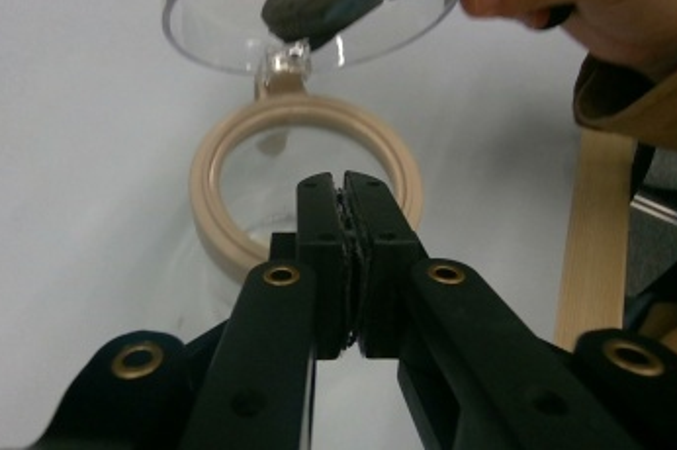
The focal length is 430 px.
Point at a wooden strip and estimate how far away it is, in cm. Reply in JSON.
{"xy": [591, 302], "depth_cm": 23.5}
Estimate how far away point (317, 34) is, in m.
0.16
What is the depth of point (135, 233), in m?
0.23
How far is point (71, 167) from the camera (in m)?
0.24
